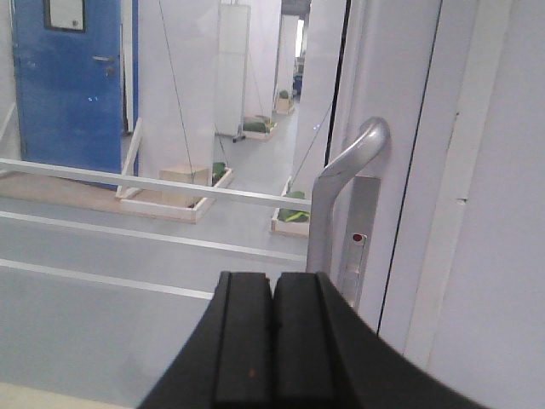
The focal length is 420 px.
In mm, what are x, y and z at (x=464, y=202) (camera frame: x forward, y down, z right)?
(437, 10, 197)

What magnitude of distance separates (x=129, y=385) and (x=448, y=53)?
1.796 ft

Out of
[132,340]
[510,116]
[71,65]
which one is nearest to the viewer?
[510,116]

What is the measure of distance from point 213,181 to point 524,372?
41.4 centimetres

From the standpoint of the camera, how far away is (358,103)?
0.413m

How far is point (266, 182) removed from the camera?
484mm

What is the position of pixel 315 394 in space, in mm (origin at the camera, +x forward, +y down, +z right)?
(74, 35, 7)

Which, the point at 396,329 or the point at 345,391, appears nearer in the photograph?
the point at 345,391

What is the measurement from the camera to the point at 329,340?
0.087m

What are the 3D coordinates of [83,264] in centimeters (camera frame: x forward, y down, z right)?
(51.7, 8.8, -23.0)

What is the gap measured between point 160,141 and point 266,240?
0.165m

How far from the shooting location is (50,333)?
557 mm

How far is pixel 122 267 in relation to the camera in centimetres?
51.0

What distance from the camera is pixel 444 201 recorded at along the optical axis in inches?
17.11

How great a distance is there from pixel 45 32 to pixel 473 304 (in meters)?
0.547

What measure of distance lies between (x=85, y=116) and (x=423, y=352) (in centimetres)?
46.9

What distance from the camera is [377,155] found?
0.424m

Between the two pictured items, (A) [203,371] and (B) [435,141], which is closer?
(A) [203,371]

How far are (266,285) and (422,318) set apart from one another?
421 millimetres

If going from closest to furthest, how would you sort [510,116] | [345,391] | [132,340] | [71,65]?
[345,391] < [510,116] < [71,65] < [132,340]

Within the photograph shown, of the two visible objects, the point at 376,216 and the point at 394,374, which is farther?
the point at 376,216

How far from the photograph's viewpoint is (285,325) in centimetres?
9.3

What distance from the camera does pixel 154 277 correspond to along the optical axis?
1.664 ft
